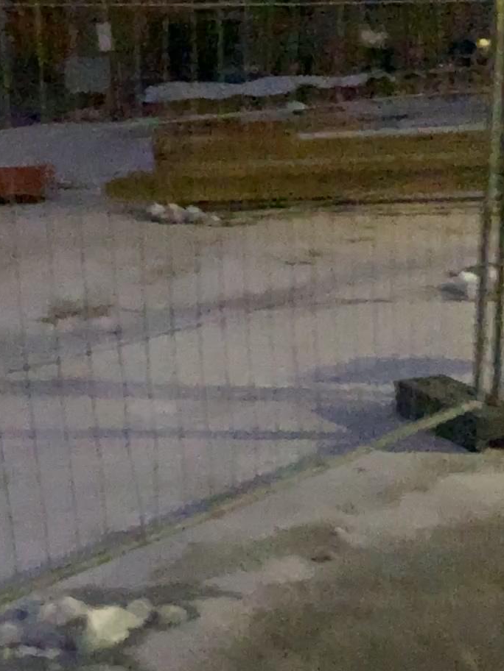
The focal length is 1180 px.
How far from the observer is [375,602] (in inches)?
130

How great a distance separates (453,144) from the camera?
421 cm

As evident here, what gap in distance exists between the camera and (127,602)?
10.9 ft

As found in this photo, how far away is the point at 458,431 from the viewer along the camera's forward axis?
4.53m

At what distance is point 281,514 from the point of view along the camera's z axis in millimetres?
3951

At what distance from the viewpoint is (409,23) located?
394cm

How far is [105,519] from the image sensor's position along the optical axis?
3.93 m

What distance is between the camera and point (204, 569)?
3.55 metres
